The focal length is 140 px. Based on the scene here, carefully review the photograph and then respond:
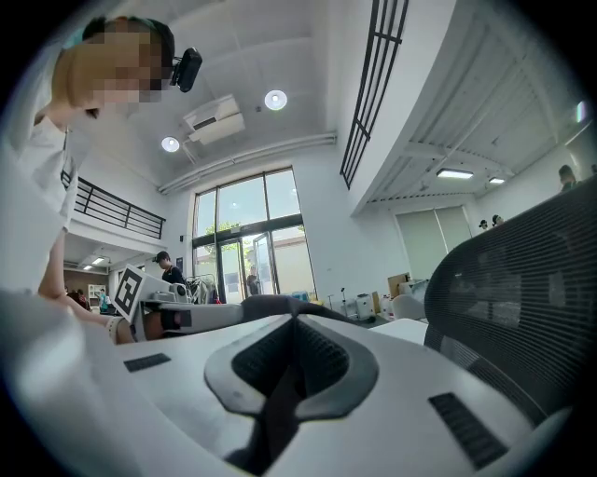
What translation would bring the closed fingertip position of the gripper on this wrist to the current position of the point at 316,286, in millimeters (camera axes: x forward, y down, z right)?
(2920, 881, 407)

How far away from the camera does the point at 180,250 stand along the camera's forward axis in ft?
11.28

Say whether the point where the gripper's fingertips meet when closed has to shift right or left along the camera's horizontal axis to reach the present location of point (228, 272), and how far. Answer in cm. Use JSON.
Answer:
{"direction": "left", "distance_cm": 187.9}

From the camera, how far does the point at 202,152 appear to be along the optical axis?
353.8cm

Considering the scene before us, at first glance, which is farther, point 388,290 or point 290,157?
point 290,157

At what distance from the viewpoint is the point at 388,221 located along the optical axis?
3140 millimetres

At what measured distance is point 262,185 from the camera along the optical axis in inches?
154.63

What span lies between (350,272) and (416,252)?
6.100ft

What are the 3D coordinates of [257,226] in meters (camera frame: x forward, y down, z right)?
(3.637, -0.464, -1.079)

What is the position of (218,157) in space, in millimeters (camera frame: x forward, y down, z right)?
(3624, -2687, -2475)

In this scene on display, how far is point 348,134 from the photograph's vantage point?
2598 millimetres

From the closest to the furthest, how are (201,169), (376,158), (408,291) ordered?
(376,158), (408,291), (201,169)

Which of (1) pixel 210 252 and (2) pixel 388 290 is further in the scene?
(1) pixel 210 252

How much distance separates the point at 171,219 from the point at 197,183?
4.907 feet

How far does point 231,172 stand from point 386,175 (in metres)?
4.06

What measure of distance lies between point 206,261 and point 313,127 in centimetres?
510.1

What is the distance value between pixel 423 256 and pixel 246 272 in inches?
180.10

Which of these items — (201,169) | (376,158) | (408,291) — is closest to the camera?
(376,158)

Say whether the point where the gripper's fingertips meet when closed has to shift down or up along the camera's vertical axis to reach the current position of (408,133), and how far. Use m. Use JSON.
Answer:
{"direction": "up", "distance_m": 1.218}

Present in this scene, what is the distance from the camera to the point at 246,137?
3.58m

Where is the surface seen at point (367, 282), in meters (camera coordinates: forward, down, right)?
(2.903, 0.859, 1.549)

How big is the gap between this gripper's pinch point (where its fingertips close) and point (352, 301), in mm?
2852

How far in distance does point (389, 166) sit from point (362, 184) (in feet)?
2.26

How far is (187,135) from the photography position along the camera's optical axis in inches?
104.18

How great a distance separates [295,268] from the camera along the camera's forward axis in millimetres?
3383

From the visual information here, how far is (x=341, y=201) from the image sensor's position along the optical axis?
3.35m

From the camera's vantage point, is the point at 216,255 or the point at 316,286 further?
the point at 216,255
